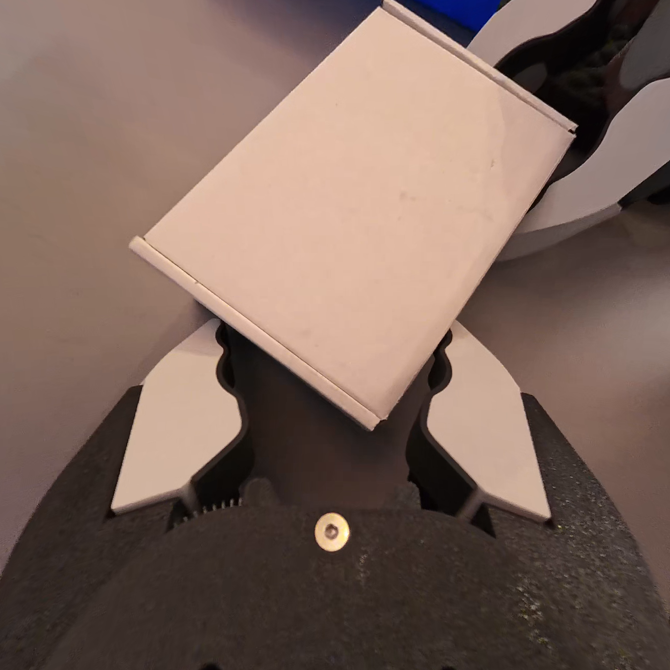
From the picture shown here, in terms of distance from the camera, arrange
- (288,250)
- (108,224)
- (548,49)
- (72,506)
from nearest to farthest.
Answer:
(72,506) < (288,250) < (548,49) < (108,224)

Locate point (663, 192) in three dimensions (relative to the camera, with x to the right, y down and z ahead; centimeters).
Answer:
(21.6, -9.3, 18.4)

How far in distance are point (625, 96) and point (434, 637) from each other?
0.208 meters

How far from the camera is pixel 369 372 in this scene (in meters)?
0.089

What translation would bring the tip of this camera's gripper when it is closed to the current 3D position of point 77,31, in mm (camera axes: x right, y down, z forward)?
(-155, -176, 27)

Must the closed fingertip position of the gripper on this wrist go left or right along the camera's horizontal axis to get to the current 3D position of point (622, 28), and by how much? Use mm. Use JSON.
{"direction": "right", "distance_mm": 185}

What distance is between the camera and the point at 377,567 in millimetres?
45

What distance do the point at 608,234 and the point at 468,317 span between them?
111mm

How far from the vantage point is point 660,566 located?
140 millimetres

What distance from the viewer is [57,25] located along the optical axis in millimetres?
170

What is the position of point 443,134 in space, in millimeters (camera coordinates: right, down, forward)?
(42, -78, 109)

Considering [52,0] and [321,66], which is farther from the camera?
[52,0]

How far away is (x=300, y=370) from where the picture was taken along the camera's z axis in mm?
88

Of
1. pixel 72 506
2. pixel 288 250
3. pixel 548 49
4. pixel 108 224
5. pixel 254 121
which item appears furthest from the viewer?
pixel 254 121

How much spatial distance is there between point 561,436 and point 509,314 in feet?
0.344

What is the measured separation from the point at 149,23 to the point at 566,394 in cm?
33.4

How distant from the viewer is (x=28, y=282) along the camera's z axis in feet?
0.462

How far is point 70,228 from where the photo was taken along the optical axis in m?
0.148

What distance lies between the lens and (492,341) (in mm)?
156

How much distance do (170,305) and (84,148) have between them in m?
0.105

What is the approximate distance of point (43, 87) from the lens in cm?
16.2

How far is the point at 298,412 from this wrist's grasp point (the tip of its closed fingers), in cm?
5.0

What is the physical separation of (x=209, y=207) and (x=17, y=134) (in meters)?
0.159

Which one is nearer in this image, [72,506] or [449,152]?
[72,506]

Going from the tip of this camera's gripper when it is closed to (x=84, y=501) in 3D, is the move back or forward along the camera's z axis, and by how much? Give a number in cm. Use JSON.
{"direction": "back", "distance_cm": 8.8}

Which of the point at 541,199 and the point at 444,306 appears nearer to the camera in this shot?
the point at 444,306

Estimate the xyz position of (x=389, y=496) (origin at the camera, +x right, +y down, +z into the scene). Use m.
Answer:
(0.026, 0.078, 0.136)
